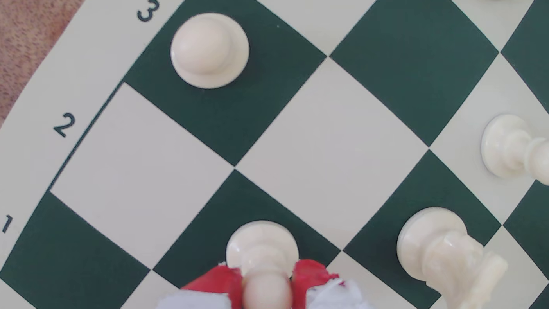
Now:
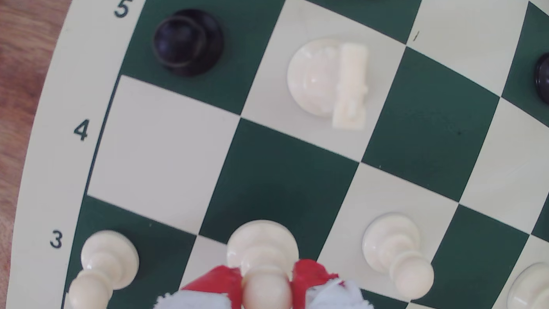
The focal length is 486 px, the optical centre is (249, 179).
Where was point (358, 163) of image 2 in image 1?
[499, 47]
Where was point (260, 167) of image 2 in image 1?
[415, 6]
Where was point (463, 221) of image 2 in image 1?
out of view
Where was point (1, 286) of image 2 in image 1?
[30, 56]
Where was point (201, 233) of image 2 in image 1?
[331, 51]
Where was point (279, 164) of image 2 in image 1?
[433, 13]
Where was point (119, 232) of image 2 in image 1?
[234, 17]
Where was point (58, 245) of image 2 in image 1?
[144, 13]
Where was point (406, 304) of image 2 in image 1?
[499, 225]
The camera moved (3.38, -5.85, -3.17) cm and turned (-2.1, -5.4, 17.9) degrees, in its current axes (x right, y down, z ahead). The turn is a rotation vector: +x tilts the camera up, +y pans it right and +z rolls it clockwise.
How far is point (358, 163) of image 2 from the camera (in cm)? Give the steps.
Match in image 1: (499, 47)
Lens distortion: too large to triangulate
Depth: about 13.8 cm
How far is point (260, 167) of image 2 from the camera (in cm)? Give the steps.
Match in image 1: (415, 6)
Lens distortion: too large to triangulate
Depth: about 13.8 cm
